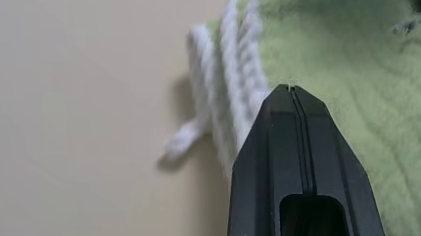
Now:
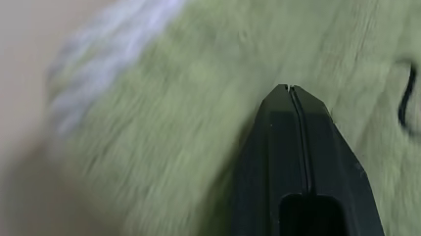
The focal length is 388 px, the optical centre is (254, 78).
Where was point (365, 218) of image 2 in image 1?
on the gripper
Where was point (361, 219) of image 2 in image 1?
on the gripper
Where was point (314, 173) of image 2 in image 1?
on the gripper
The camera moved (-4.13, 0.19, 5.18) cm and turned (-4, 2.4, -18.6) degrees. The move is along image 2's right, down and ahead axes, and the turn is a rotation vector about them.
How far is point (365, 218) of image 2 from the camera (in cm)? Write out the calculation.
Same point in image 1: it moves with the camera, so can't triangulate
Estimated depth ≈ 10.5 cm
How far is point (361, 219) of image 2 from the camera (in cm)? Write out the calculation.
Same point in image 1: it moves with the camera, so can't triangulate
Estimated depth ≈ 10.4 cm
